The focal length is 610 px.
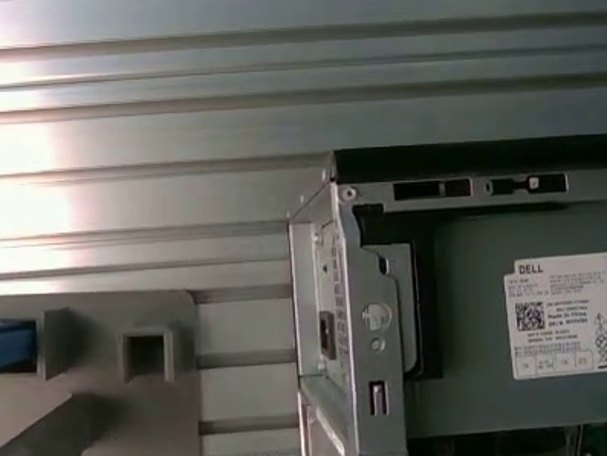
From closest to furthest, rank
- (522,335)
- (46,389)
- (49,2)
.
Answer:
(522,335) → (46,389) → (49,2)

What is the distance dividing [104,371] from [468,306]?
0.748 feet

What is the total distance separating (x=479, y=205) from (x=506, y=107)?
20.8cm

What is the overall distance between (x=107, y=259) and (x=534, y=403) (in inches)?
9.88

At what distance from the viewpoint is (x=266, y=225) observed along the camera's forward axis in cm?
37.6

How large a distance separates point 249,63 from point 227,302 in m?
0.150

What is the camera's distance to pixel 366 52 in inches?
15.44

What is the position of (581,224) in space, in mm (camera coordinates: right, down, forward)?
(100, -1, 229)

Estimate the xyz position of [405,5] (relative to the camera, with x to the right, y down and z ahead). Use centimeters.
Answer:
(6.4, -14.1, 39.8)

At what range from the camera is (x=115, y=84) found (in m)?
0.372

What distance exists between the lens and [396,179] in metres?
0.212

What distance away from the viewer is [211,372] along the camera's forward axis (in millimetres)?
364

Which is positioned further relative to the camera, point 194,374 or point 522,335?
point 194,374

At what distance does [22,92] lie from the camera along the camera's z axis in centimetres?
36.5

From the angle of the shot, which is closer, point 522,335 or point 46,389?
point 522,335

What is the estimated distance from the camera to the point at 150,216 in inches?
14.48

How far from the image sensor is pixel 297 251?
36.5cm

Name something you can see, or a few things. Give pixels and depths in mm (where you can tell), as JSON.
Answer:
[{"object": "grey fixture block", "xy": [60, 444], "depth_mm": 270}, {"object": "computer case wall", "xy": [341, 337]}]
